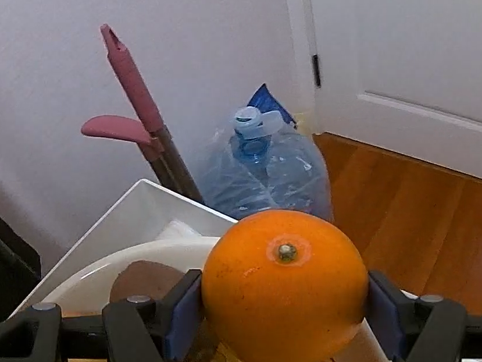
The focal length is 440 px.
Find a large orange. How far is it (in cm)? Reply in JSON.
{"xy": [283, 281], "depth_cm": 11.6}
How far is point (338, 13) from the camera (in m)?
1.11
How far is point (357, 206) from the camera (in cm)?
124.5
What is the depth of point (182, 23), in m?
0.86
